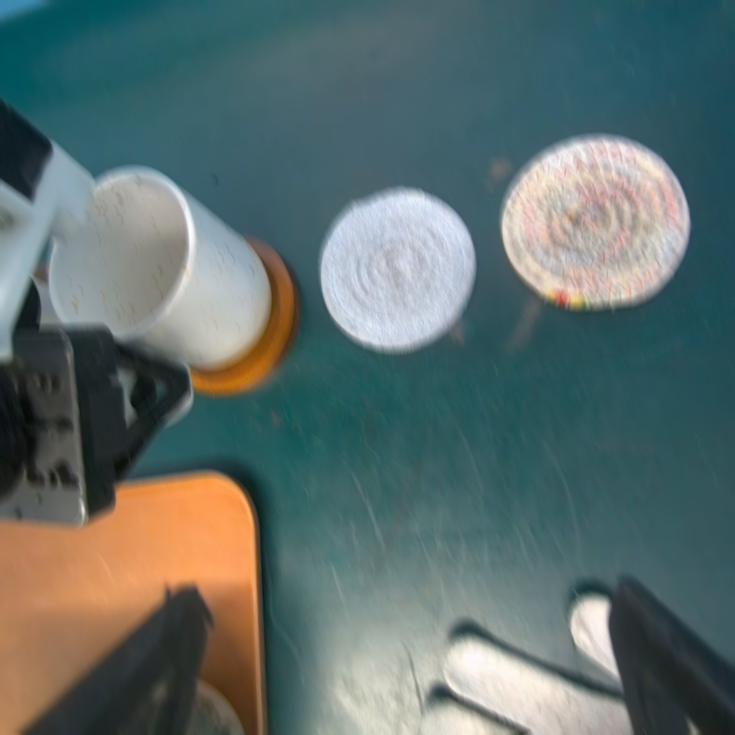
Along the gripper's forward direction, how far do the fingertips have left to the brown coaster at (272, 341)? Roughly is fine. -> 21 cm
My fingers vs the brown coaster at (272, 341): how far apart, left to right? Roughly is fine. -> left: 8 cm
